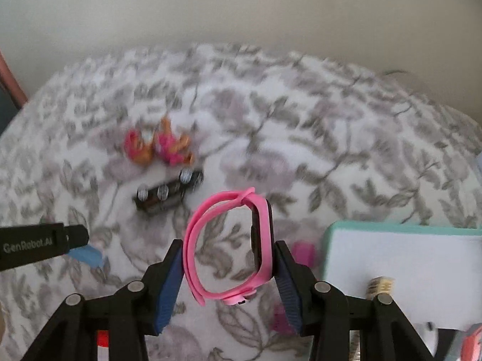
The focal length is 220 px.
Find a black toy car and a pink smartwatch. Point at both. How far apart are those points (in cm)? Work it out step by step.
Black toy car: pixel (165, 195), depth ≈ 19.2 cm
Pink smartwatch: pixel (261, 232), depth ≈ 10.9 cm
Offset in the image plane ≈ 7.3 cm
Depth offset = 19.2 - 10.9 = 8.3 cm
Straight-line distance = sqrt(offset in the image plane^2 + depth offset^2) = sqrt(7.3^2 + 8.3^2) = 11.1 cm
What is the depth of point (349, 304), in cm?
6.8
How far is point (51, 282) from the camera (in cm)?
18.3
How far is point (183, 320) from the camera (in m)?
0.16
